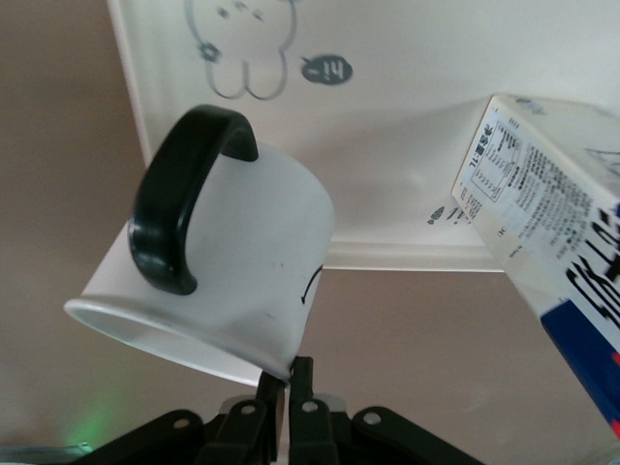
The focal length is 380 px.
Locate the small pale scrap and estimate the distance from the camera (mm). I don't see a small pale scrap.
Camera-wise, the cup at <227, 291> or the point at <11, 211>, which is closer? The cup at <227, 291>
